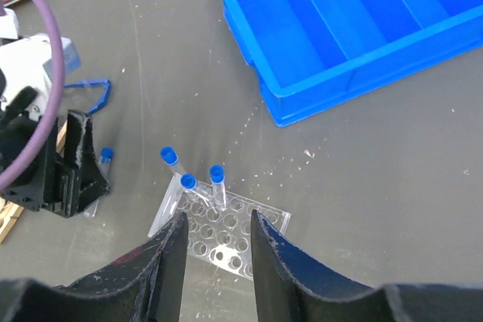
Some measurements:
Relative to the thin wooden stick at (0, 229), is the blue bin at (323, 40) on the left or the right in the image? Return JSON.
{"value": "right"}
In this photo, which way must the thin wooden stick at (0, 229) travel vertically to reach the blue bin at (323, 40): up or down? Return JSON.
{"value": "up"}
